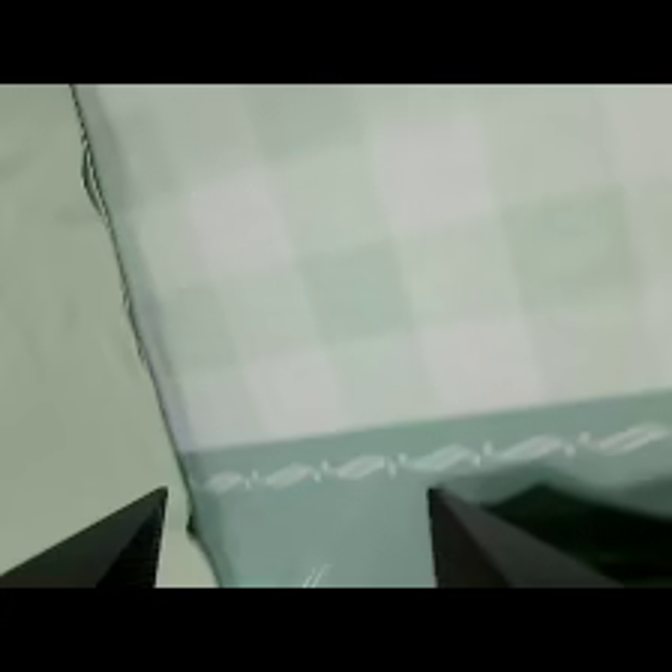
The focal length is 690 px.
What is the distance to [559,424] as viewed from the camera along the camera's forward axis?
0.924ft

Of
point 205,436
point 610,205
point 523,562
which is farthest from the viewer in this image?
point 205,436

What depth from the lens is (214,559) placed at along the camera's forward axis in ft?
1.208

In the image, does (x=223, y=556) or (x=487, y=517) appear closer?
(x=487, y=517)

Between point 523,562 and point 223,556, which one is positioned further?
point 223,556

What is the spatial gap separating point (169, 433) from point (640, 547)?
0.723ft

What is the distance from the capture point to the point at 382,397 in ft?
0.997

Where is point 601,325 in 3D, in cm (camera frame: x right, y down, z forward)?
(11.9, -1.8, 26.5)

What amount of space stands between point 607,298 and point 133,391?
0.222 m

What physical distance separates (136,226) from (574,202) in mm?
185

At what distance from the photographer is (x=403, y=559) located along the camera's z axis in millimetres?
328

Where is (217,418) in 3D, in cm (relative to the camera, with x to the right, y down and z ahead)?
(-3.6, 2.2, 33.7)

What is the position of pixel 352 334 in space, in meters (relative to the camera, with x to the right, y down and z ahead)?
(0.026, -0.017, 0.298)

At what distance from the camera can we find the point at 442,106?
254 mm

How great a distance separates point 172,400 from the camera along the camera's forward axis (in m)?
0.343

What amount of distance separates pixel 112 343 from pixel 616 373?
229 mm

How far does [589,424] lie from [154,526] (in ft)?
0.606

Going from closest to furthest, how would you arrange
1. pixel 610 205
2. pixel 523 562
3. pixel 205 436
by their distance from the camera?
pixel 523 562
pixel 610 205
pixel 205 436

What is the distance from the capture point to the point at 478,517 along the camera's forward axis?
0.171 meters

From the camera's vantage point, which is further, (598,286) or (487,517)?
(598,286)

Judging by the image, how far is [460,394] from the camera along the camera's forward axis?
0.292 m

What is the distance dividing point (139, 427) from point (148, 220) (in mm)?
108

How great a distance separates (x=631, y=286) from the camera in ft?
0.840
